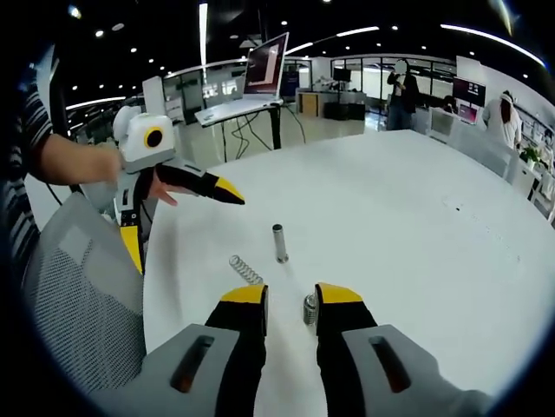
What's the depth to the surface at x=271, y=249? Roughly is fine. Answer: The surface at x=271, y=249 sits about 25cm away.
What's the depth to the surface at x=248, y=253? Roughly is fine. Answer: The surface at x=248, y=253 sits about 25cm away.
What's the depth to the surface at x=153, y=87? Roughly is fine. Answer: The surface at x=153, y=87 sits about 330cm away.
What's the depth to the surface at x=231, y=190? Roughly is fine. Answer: The surface at x=231, y=190 sits about 24cm away.
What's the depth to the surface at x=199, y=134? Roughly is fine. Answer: The surface at x=199, y=134 sits about 363cm away.
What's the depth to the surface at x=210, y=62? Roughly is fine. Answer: The surface at x=210, y=62 sits about 372cm away.
